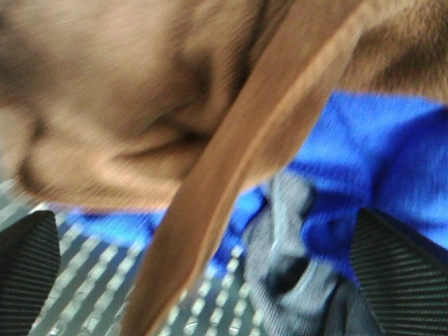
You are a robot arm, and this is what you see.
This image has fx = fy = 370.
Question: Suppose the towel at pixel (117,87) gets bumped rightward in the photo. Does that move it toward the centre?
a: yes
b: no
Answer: a

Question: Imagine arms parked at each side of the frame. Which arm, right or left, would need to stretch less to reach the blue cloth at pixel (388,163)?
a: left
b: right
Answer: b

